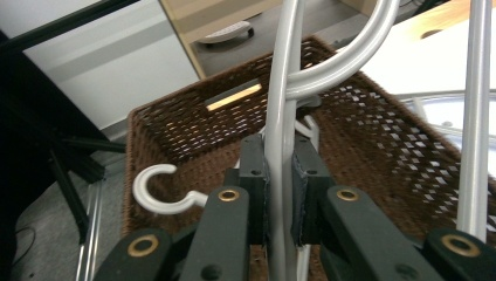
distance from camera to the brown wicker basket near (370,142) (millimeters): 287
